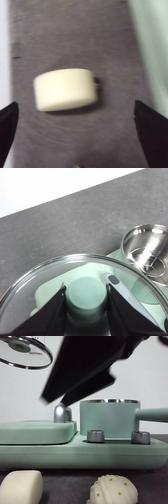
What forward distance along the gripper's axis separates the fingertips from the smooth bun seen at (x=64, y=89)? A rough figure will do. -> About 78 millimetres.
how far is the smooth bun seen at (x=64, y=89) off the gripper centerline, left or right? A rough figure will do. -> Left by 12 millimetres.
